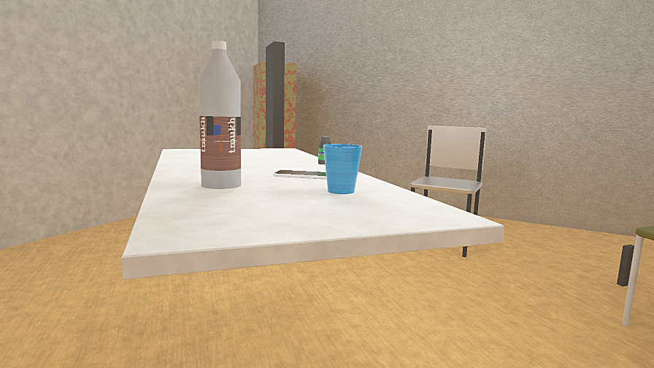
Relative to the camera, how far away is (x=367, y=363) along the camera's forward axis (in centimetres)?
157.4

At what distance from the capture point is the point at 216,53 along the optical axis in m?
0.87

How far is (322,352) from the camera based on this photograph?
5.371 ft

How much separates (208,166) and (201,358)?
39.54 inches

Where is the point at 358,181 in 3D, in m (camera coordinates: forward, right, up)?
(1.042, 0.078, 0.006)

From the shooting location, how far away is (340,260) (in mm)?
2648

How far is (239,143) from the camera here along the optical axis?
0.92 m

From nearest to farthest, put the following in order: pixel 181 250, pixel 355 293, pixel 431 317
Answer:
pixel 181 250 → pixel 431 317 → pixel 355 293

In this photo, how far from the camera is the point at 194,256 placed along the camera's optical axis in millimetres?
511

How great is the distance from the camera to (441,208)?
2.533 feet

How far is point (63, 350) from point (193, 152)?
91.8cm

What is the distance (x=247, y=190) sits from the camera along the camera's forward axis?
2.925 feet

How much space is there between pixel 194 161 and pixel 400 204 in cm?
78.1

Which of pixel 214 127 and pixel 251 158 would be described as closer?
pixel 214 127

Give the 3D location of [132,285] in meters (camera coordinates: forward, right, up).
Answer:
(2.197, -1.033, -0.537)

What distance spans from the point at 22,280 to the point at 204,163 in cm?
198.5

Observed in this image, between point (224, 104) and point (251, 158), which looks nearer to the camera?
point (224, 104)
